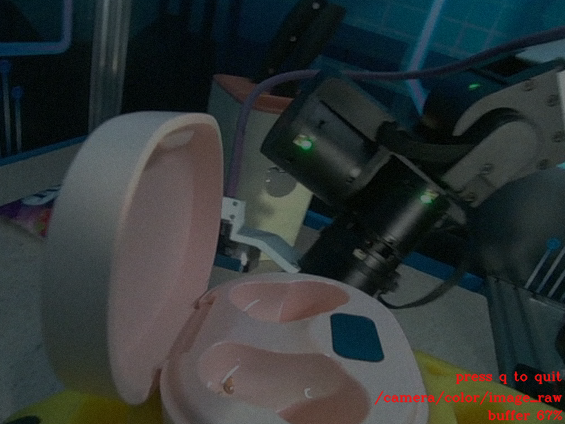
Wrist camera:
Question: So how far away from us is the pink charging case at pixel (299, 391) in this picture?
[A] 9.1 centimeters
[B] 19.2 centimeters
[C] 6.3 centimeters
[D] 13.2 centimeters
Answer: C

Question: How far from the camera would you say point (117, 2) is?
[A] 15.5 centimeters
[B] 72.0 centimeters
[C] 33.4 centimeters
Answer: B

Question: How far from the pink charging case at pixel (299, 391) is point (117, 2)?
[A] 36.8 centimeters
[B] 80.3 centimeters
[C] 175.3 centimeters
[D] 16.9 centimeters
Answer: B

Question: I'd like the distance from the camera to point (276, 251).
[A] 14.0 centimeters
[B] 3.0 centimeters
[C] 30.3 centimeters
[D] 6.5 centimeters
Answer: C

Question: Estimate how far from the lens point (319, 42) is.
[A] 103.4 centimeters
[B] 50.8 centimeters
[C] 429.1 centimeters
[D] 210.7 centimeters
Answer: B

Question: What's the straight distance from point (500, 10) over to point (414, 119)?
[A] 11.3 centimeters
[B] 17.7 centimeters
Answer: B

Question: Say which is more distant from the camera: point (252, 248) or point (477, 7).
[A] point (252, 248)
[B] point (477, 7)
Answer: B

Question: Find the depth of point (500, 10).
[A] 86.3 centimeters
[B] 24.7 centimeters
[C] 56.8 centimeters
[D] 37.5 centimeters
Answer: C

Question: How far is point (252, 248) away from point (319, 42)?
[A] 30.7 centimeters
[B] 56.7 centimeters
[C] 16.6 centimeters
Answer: A

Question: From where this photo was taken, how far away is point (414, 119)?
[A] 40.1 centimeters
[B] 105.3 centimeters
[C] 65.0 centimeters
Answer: C

